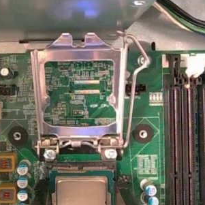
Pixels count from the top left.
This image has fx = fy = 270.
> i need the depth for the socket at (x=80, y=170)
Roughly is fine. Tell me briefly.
Roughly 16 cm.
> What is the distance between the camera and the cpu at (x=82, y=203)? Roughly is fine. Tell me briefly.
15 cm.
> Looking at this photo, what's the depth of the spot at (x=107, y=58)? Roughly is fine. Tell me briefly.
Maybe 14 cm.
